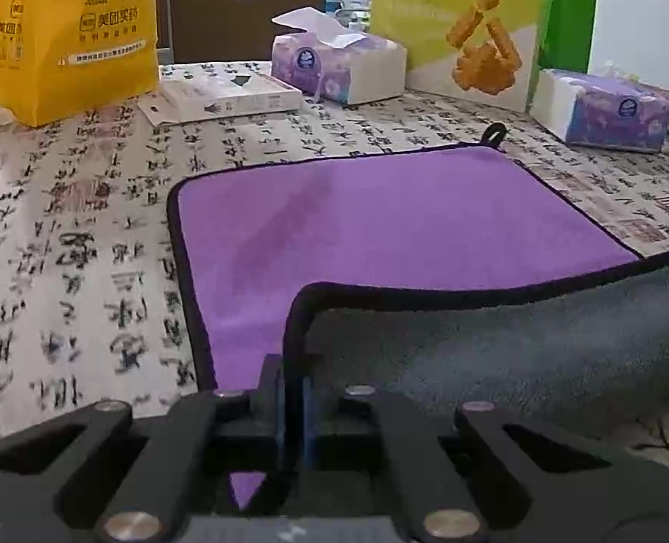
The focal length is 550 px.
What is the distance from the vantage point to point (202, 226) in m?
0.325

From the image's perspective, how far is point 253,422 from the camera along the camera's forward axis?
0.099 meters

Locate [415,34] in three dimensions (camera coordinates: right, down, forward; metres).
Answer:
(0.104, -0.288, 0.620)

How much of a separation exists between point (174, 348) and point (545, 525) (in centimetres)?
20.6

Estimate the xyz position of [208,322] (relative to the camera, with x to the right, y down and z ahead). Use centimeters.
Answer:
(-5.9, 2.4, 25.1)

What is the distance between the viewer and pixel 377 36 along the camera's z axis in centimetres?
59.9

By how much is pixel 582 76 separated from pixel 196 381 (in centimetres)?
52.3

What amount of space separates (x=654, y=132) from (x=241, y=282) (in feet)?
1.620

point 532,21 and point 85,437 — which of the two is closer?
point 85,437

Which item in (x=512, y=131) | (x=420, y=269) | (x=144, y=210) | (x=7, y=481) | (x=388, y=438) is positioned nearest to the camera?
(x=7, y=481)

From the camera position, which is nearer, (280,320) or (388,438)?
(388,438)

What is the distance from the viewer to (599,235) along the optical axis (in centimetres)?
35.4

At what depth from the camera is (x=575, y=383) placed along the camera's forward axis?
182 mm

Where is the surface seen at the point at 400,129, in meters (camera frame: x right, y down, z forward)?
(0.066, -0.138, 0.518)

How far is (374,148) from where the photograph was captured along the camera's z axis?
1.547ft

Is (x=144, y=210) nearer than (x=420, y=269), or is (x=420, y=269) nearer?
(x=420, y=269)

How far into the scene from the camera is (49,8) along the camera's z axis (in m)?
0.425

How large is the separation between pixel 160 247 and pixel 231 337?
97 millimetres

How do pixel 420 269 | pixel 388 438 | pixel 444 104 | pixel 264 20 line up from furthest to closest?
pixel 264 20
pixel 444 104
pixel 420 269
pixel 388 438

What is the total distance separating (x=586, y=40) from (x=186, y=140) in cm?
55.4

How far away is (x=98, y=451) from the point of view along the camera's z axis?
7.5 cm

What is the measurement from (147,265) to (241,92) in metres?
0.289

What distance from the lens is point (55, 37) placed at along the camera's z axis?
1.448ft
